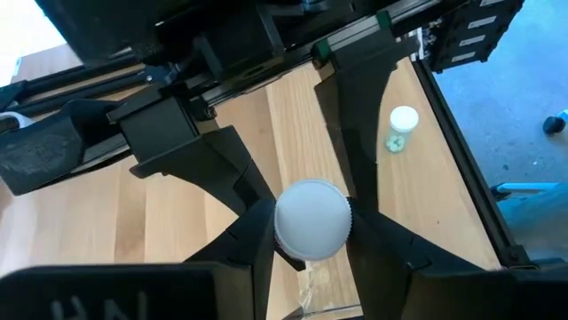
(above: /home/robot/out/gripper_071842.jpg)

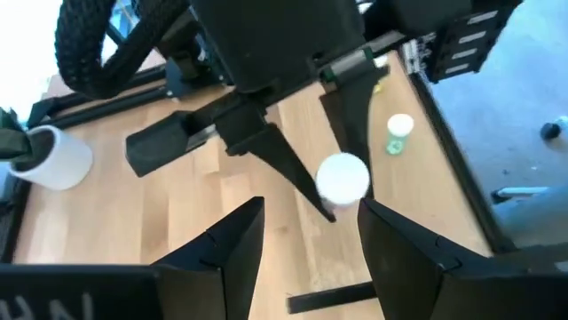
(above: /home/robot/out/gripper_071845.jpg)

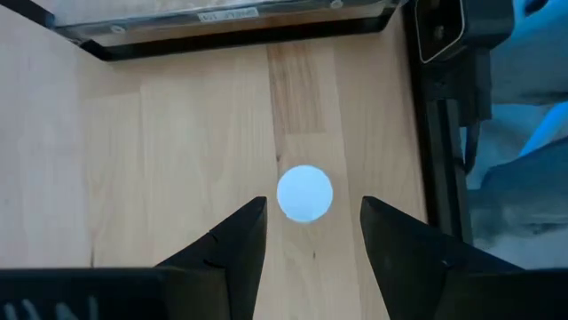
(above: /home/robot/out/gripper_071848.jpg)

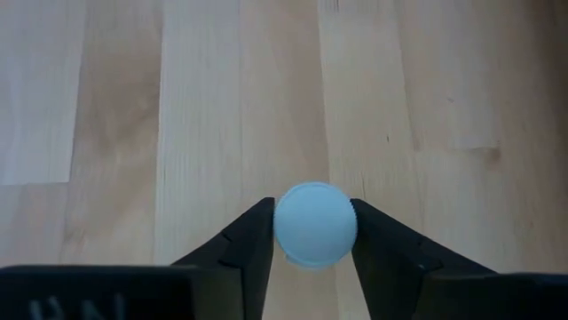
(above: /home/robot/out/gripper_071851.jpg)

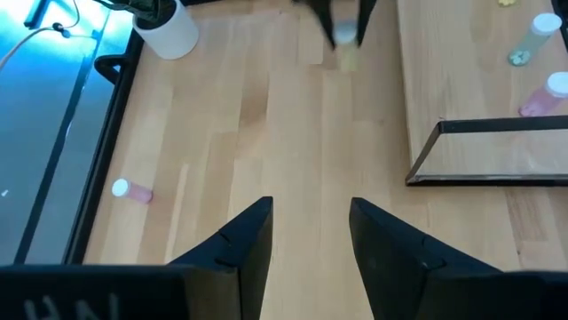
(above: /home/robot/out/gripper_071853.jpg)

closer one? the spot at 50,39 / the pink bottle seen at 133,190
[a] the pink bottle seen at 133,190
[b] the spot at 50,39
[a] the pink bottle seen at 133,190

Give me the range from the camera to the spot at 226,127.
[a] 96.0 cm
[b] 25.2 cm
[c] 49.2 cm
[c] 49.2 cm

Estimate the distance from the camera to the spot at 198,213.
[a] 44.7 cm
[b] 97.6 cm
[a] 44.7 cm

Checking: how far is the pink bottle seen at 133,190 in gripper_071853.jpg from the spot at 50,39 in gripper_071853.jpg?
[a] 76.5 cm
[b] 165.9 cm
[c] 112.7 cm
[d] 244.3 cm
[d] 244.3 cm

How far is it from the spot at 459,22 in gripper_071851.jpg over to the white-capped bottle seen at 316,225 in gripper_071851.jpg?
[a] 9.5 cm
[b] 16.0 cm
[b] 16.0 cm

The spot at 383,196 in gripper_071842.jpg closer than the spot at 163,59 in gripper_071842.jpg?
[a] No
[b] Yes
[a] No

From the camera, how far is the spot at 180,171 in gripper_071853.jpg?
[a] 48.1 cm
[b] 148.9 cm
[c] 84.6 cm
[a] 48.1 cm

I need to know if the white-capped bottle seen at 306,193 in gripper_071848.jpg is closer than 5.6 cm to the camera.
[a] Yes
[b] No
[b] No

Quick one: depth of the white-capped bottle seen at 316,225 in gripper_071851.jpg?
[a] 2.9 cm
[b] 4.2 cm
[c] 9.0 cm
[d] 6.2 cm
[c] 9.0 cm

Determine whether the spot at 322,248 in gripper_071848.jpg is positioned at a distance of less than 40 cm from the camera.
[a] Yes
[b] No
[a] Yes

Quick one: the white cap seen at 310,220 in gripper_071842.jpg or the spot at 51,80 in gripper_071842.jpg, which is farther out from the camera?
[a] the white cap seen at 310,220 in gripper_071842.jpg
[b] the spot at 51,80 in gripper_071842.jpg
[b] the spot at 51,80 in gripper_071842.jpg

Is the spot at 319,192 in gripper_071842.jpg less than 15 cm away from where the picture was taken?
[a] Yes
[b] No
[a] Yes

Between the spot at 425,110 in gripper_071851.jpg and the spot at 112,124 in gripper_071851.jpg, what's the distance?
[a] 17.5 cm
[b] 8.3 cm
[a] 17.5 cm

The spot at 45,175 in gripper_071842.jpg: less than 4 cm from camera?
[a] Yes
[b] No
[b] No

